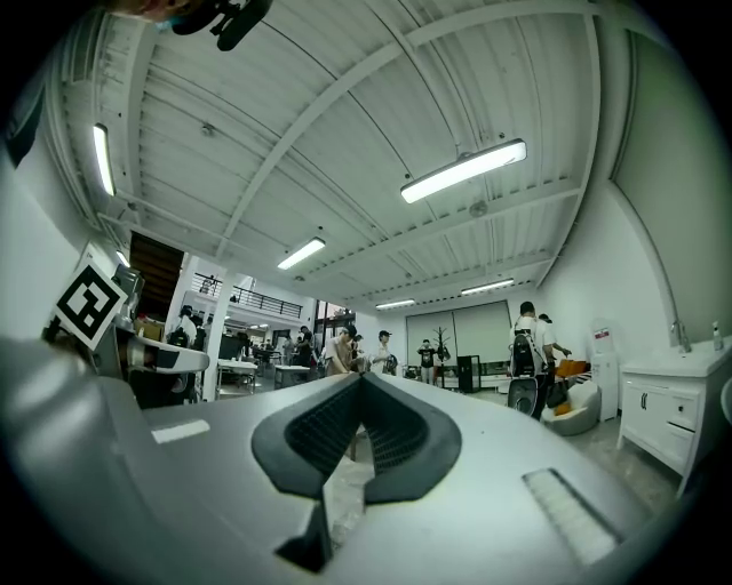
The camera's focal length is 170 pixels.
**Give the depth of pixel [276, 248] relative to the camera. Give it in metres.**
2.91

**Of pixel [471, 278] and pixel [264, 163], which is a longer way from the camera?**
pixel [471, 278]

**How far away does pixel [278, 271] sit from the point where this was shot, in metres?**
3.77

